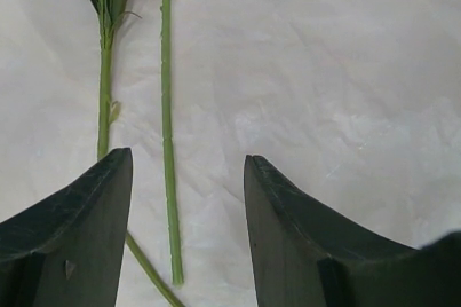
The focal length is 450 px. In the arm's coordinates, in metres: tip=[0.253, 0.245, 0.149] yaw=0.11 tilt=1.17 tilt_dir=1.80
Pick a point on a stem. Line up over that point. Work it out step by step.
Stem: pixel (167, 141)
Spot straight below the gripper: (249, 198)
Gap right in the picture ≈ -0.052 m
Gap up in the picture ≈ 0.038 m
Picture right, in the arm's axes = (cos(yaw), sin(yaw)) = (cos(0.11), sin(0.11)) = (0.994, 0.110)
Picture up, in the arm's axes = (-sin(yaw), cos(yaw)) = (-0.110, 0.994)
Move = gap right × picture right + gap up × picture up = -0.052 × (0.994, 0.110) + 0.038 × (-0.110, 0.994) = (-0.056, 0.032) m
New position = tip + move = (0.253, 0.245) + (-0.056, 0.032) = (0.197, 0.277) m
Distance to move = √((-0.056)² + 0.032²) = 0.064 m
Lined up before the move (within 0.02 m)? 0.064 ≥ 0.02, so no
